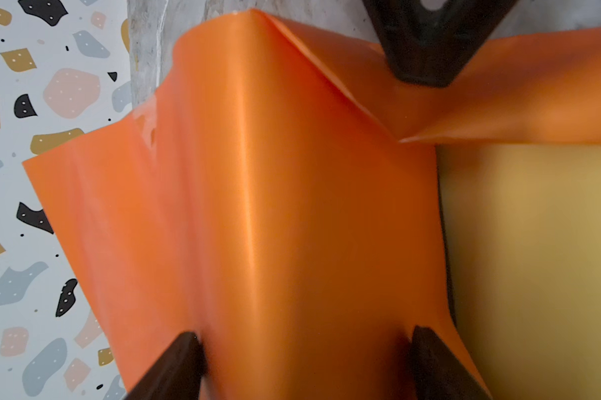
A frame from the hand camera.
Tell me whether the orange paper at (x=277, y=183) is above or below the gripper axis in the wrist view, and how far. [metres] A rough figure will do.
up: 0.05
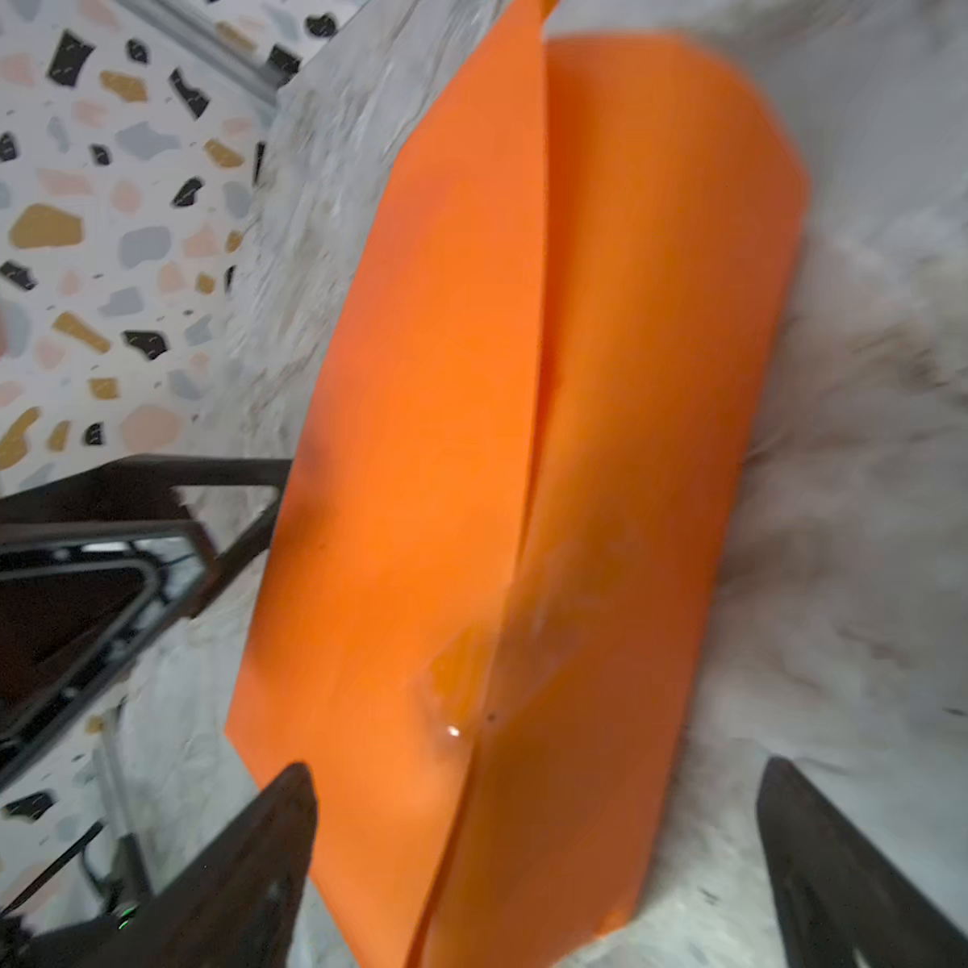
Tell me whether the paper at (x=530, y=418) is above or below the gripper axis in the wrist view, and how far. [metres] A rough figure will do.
up: 0.05
